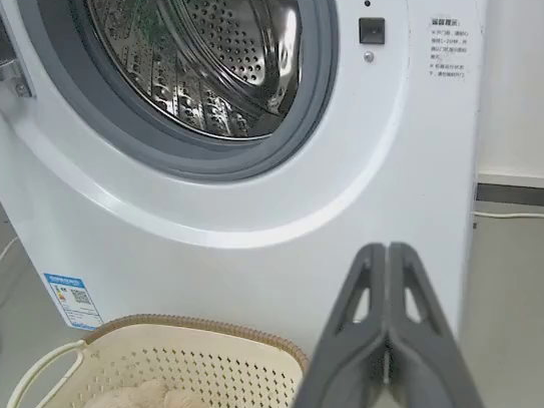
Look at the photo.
the spot at pixel [70, 115] to the spot at pixel [402, 67] dist (meters):
0.39
the spot at pixel [199, 403] to the spot at pixel [2, 233] dist (meters):
0.79
the spot at pixel [180, 364] to the spot at pixel [520, 189] dist (meters):
0.74
depth at the spot at pixel [70, 115] (meters):
0.62
